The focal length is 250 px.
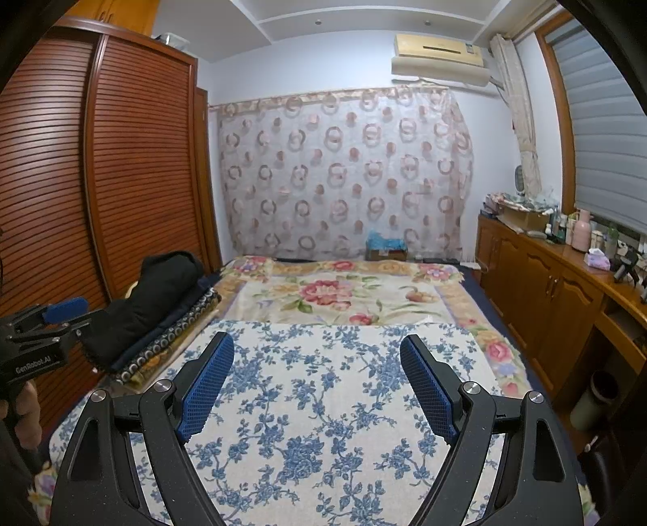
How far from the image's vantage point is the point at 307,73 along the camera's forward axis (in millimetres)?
1694

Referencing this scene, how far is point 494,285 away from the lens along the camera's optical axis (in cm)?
160.8

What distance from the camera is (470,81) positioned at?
1.380 m

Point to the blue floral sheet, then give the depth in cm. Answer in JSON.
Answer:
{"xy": [323, 405], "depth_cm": 29.4}

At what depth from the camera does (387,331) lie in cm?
43.7

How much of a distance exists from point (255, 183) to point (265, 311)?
148.7 cm

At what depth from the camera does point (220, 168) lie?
2.127 m

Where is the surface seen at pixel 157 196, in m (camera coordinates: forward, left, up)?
(0.974, 0.754, 0.341)

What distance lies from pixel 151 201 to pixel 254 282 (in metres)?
0.695

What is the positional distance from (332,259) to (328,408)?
1.977 m

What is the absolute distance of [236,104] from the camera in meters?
1.883

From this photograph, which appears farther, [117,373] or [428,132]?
[428,132]

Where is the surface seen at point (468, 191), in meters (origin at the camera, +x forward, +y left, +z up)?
(1.780, -1.308, 0.659)

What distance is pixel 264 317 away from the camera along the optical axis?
0.996m

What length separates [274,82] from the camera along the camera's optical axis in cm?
176.9

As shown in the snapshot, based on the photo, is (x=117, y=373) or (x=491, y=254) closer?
(x=117, y=373)

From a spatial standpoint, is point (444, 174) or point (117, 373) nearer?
point (117, 373)

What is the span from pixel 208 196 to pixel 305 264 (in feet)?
4.258
